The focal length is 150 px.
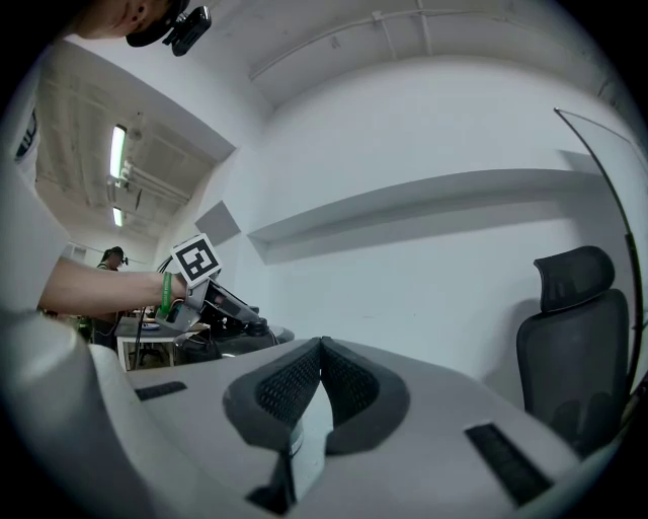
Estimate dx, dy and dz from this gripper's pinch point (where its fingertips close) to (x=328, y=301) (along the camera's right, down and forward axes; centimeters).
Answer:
(2.9, 12.0, 53.8)

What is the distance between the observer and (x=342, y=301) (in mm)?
617

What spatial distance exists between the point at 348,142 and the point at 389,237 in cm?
46.5

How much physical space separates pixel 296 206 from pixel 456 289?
701 mm

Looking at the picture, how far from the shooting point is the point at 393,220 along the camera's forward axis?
1.919 ft

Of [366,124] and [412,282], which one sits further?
[366,124]

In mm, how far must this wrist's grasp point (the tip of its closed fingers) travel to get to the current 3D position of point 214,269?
200

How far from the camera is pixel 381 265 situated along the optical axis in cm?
57.7

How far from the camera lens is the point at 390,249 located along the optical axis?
571 mm

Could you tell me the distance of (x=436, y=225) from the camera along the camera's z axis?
0.503 metres

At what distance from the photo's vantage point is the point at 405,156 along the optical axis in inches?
17.67

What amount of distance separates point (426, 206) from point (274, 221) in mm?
657

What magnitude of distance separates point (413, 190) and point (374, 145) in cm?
25.4

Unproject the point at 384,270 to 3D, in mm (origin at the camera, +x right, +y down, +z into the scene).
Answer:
(236, 34, 568)

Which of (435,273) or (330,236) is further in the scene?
(330,236)

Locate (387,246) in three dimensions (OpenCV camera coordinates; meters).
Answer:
(0.254, -0.058, 0.579)

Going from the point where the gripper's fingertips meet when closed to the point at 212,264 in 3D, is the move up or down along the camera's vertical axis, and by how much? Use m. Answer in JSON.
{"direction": "up", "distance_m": 0.049}

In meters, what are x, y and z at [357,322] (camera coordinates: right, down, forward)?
(0.136, 0.243, 0.571)

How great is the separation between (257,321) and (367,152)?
26.66 inches

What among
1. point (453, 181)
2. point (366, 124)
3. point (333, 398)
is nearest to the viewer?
point (333, 398)

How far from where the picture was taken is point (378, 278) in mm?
572

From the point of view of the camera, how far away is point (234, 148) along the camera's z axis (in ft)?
2.706

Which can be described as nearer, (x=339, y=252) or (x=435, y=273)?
(x=435, y=273)

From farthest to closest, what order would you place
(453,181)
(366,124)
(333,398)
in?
(366,124) → (453,181) → (333,398)

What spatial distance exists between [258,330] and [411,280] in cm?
51.8

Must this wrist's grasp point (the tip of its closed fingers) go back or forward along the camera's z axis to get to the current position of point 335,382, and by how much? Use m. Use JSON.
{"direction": "back", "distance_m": 0.020}

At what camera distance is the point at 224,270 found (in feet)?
2.463
